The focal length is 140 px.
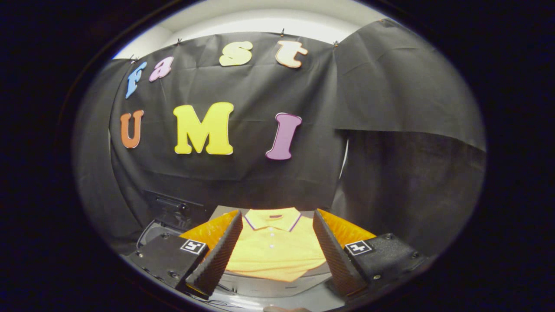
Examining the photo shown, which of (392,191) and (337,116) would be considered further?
(337,116)

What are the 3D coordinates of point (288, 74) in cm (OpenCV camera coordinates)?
(4.0, -51.0, 61.9)

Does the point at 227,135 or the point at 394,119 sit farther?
the point at 227,135

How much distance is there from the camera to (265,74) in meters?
0.602

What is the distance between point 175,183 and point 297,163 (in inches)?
30.42

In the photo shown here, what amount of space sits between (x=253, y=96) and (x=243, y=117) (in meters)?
0.130

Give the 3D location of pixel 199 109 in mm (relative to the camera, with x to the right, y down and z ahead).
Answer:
(-428, -288, 597)

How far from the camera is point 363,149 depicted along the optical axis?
0.585 meters

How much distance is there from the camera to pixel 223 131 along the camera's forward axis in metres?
0.652

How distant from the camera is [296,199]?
82.8 centimetres

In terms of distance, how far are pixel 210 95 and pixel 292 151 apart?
1.857 ft

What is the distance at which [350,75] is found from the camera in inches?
19.96

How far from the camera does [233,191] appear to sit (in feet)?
2.474

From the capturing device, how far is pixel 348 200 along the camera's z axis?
0.670m

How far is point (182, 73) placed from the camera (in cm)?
50.0

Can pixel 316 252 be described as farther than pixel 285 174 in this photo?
No

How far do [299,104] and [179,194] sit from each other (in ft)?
3.170
